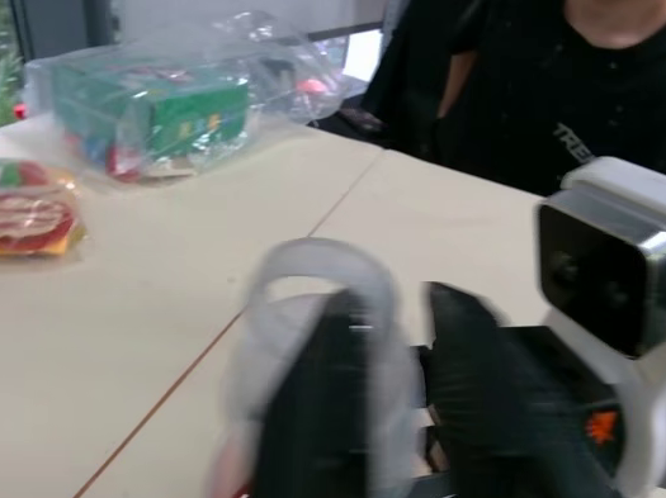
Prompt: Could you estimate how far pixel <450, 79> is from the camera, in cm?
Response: 95.7 cm

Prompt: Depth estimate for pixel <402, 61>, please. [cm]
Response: 111.3 cm

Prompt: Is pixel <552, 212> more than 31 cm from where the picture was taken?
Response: no

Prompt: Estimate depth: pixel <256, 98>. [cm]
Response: 62.7 cm

